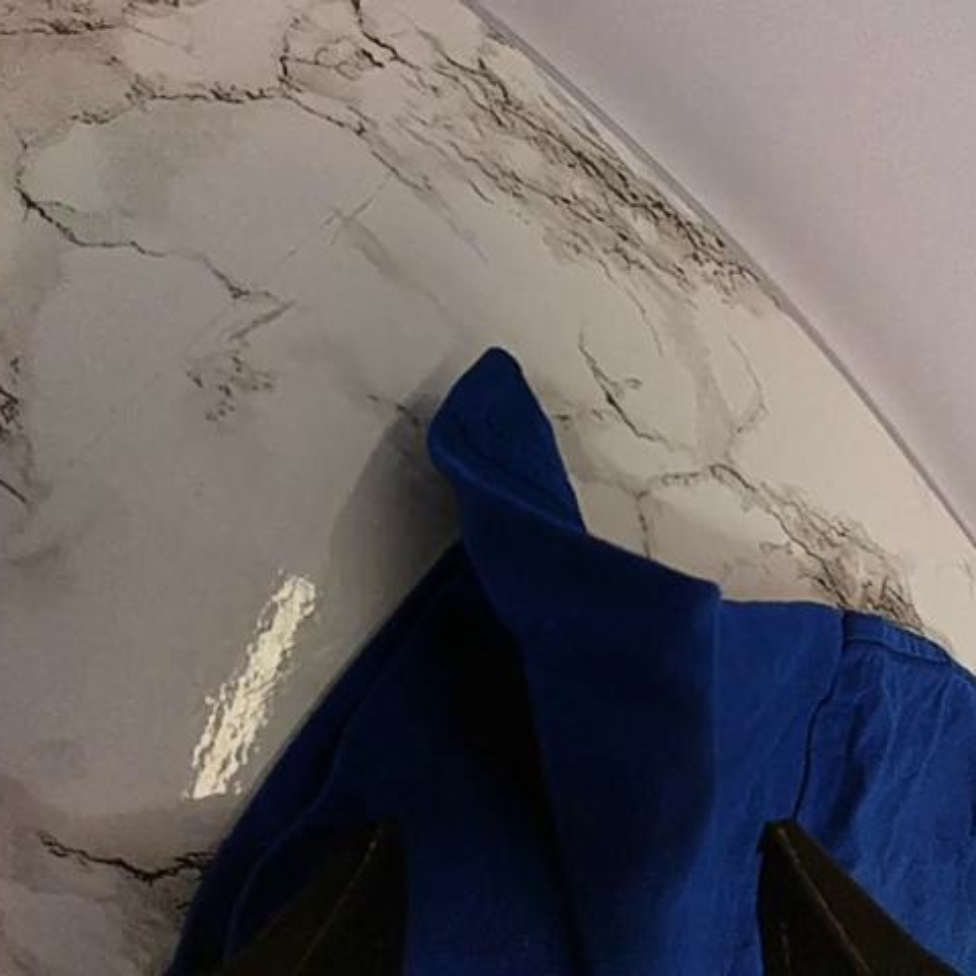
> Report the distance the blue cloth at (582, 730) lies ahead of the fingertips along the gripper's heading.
2.1 cm ahead.
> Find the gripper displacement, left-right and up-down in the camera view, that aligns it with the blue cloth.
I'd say 0.0 cm to the right and 0.8 cm up.
